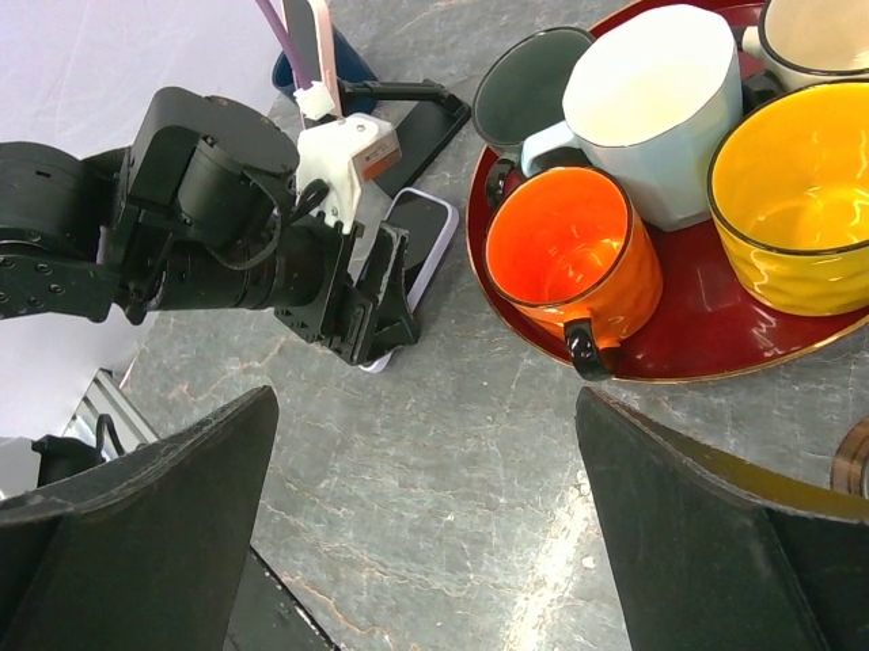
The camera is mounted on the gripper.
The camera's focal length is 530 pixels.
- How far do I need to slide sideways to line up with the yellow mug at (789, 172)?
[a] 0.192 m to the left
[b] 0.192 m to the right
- b
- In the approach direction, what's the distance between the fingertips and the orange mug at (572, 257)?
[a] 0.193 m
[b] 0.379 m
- a
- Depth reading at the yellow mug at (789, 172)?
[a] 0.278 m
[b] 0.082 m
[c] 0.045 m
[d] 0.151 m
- a
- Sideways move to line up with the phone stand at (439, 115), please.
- 0.012 m to the right
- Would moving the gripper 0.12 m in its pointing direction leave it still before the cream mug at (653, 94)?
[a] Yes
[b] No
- a
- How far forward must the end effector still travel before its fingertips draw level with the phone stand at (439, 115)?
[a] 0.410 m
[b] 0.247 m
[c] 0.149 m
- a
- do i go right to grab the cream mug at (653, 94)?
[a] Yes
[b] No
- a
